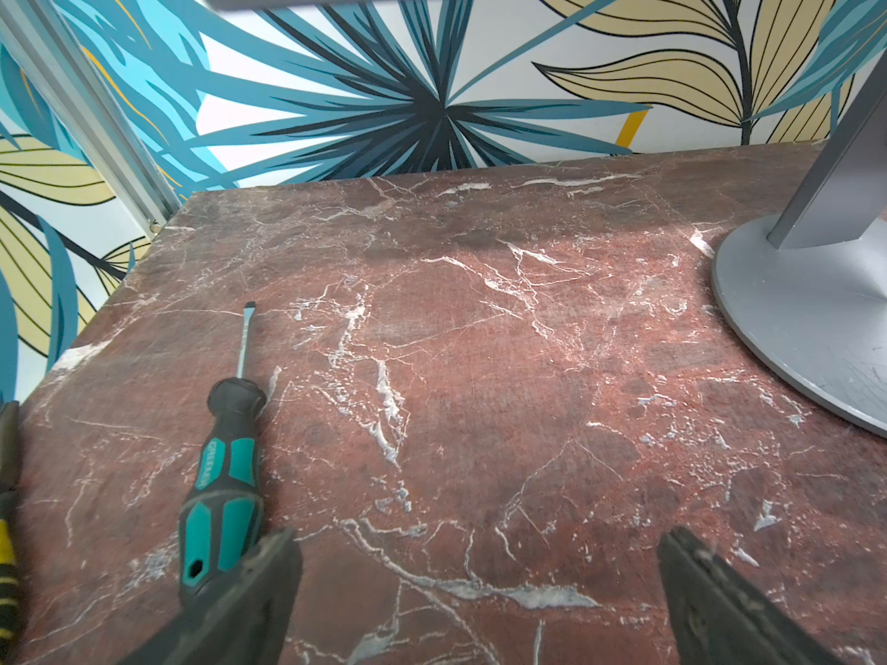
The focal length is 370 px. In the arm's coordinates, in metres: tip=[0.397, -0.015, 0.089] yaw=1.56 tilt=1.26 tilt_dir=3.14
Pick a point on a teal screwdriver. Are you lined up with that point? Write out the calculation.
Teal screwdriver: pixel (222, 477)
Going straight down, the gripper lands at: (481, 610)
Gap right in the picture ≈ -0.112 m
Gap up in the picture ≈ 0.040 m
Picture right, in the arm's axes = (cos(yaw), sin(yaw)) = (cos(1.56), sin(1.56)) = (0.011, 1.000)
Picture up, in the arm's axes = (-sin(yaw), cos(yaw)) = (-1.000, 0.011)
Move = gap right · picture right + gap up · picture up = -0.112 · (0.011, 1.000) + 0.040 · (-1.000, 0.011) = (-0.041, -0.112) m
Goal = tip + move = (0.397, -0.015) + (-0.041, -0.112) = (0.356, -0.127) m
Length of the move = √((-0.041)² + (-0.112)²) = 0.119 m
Lined up (within 0.02 m)? 0.119 ≥ 0.02, so no
